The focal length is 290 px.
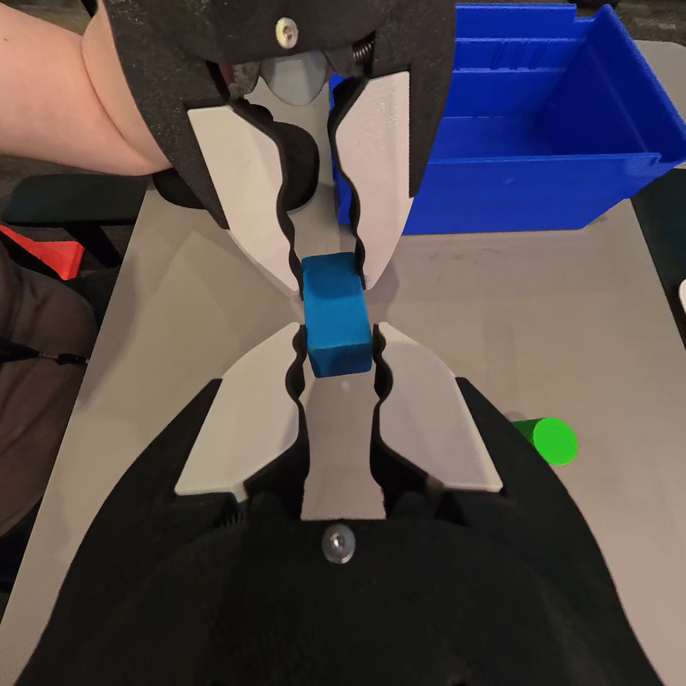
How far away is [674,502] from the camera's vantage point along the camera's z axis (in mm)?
243

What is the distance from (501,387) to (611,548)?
0.144 m

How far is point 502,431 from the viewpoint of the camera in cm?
7.6

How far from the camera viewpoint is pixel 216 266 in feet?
0.994

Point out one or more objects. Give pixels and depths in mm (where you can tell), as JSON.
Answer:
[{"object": "blue plastic bin", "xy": [538, 148]}, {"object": "grey table", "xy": [482, 297], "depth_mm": 301}, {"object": "block", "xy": [336, 315], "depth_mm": 137}]

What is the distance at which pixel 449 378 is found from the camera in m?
0.093

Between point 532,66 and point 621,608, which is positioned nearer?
point 621,608

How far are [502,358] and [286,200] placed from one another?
282mm

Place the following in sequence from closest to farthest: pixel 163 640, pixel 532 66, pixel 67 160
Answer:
pixel 163 640 → pixel 67 160 → pixel 532 66

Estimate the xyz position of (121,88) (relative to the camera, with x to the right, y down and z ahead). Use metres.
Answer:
(-0.180, -0.207, 0.234)

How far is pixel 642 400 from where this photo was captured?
0.271m

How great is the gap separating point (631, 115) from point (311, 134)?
1.103 ft

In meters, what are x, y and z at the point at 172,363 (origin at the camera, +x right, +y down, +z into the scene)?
(-0.159, 0.019, 0.268)

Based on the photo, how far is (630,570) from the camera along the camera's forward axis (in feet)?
0.741

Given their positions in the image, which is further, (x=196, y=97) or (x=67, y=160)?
(x=67, y=160)

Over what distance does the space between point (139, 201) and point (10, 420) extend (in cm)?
34.1

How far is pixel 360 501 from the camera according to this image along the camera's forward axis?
236 millimetres

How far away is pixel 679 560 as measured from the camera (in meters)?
0.229
